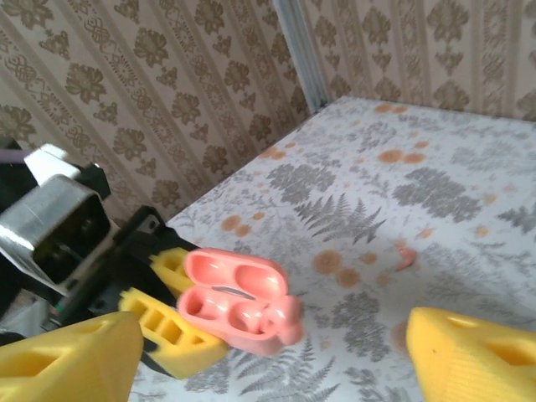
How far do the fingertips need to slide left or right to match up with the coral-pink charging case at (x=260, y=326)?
Left by 0.6 centimeters.
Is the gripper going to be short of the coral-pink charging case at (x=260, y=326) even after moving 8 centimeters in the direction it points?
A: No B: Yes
A
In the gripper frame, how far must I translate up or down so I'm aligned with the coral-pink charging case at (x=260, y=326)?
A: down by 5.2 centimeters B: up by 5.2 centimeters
A
